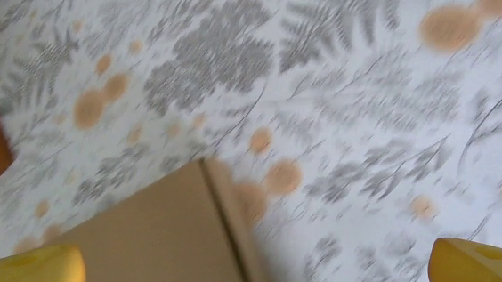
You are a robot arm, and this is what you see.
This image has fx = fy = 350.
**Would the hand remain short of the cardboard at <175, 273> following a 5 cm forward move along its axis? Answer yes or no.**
yes

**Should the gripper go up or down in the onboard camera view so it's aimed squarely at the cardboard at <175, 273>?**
down

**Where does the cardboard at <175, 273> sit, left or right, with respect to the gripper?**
left

